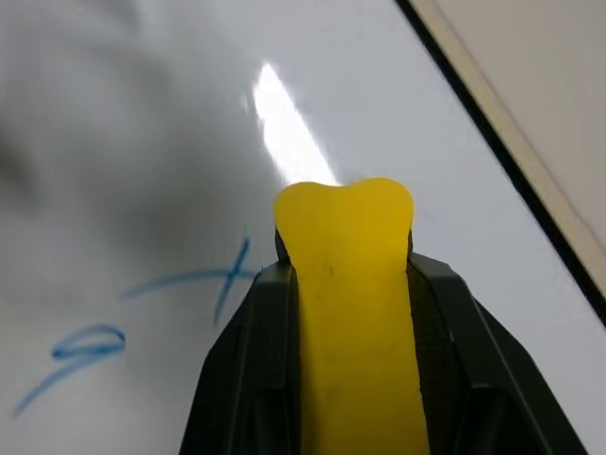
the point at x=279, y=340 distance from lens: 68 millimeters
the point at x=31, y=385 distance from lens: 129 millimeters
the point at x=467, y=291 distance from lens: 79 millimeters
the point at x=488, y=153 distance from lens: 139 millimeters
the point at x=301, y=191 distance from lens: 101 millimeters
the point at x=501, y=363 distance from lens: 64 millimeters
